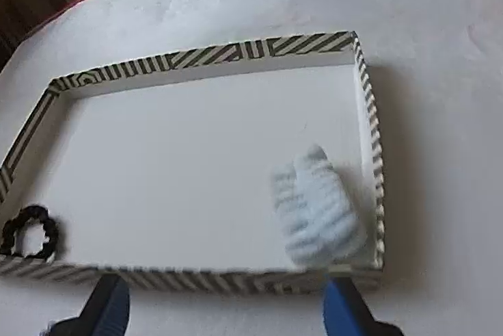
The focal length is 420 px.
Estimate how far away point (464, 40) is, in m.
0.343
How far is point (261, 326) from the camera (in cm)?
24.2
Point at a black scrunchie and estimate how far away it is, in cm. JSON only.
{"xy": [33, 231], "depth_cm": 34.3}
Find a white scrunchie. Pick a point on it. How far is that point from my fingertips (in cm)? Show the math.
Where the fingertips would meet: pixel (226, 290), depth ≈ 12.9 cm
White scrunchie: pixel (320, 210), depth ≈ 23.8 cm
Forward = object depth - fingertip depth = 23.8 - 12.9 = 10.9 cm
Right of the fingertips ≈ 5.6 cm
Down from the fingertips ≈ -1.6 cm
Distance = √(forward² + right² + down²) = √(10.9² + 5.6² + (-1.6)²) = 12.4 cm
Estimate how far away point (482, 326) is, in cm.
19.9
